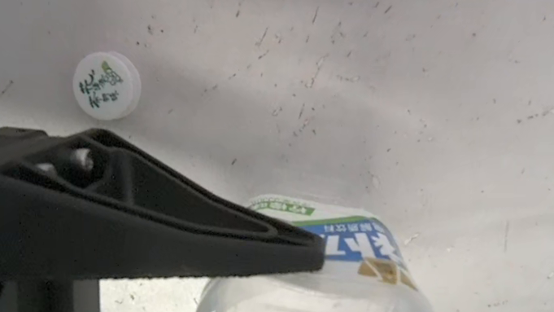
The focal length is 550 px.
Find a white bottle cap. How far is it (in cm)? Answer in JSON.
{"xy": [108, 85], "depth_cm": 25.9}
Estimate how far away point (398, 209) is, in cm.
27.5
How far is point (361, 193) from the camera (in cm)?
27.5
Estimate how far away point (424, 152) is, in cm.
26.8
